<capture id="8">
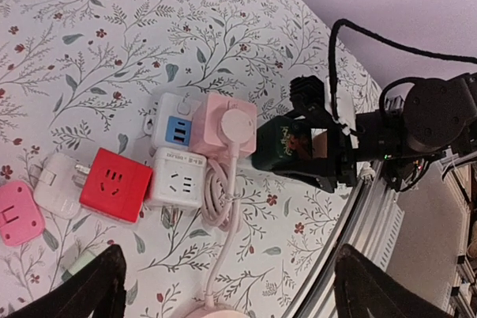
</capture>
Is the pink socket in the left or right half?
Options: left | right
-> left
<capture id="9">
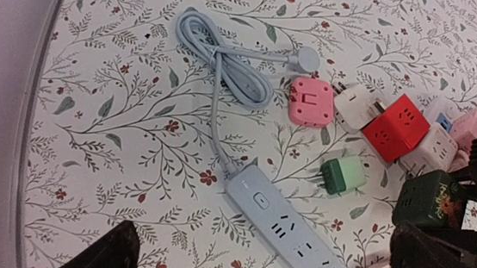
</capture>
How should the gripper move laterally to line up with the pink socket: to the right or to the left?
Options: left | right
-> right
